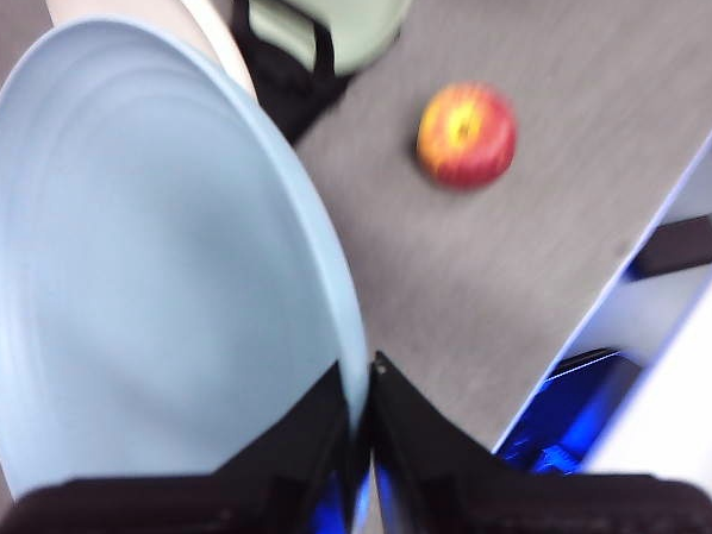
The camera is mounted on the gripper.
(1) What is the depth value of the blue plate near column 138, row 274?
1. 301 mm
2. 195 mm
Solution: 2
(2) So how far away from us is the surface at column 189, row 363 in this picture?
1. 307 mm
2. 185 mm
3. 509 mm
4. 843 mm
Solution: 2
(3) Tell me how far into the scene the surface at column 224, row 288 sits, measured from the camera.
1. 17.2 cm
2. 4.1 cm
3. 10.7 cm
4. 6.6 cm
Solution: 1
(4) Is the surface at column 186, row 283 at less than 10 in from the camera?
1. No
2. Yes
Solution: 2
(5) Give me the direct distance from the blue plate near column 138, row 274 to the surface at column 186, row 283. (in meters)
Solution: 0.024 m
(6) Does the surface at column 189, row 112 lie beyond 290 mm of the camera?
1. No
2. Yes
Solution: 1
